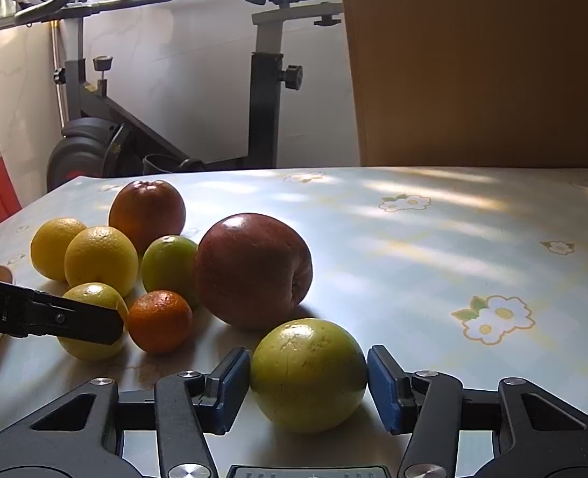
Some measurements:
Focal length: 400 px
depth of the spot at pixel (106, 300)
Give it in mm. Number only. 213
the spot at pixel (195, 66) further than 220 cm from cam no
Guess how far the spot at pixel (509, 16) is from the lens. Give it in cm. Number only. 34.9
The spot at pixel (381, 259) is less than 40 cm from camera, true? yes
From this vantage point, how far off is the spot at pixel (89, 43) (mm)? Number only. 1204
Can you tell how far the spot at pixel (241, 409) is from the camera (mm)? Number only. 175
